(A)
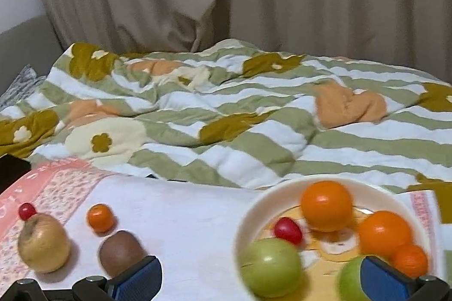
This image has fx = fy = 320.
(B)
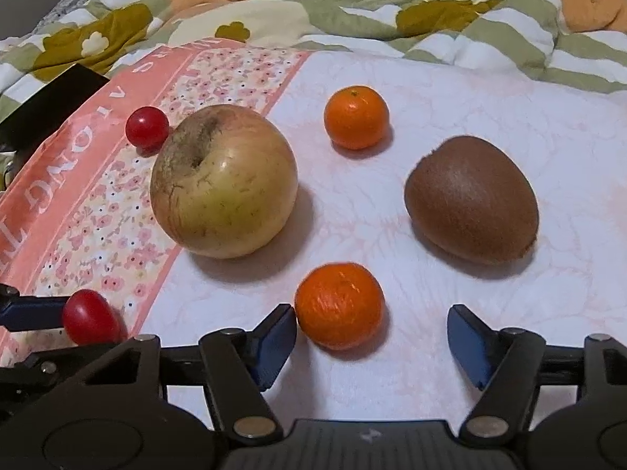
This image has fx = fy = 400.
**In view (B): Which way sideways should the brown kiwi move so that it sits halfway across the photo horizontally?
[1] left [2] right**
1

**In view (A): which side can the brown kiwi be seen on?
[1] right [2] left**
2

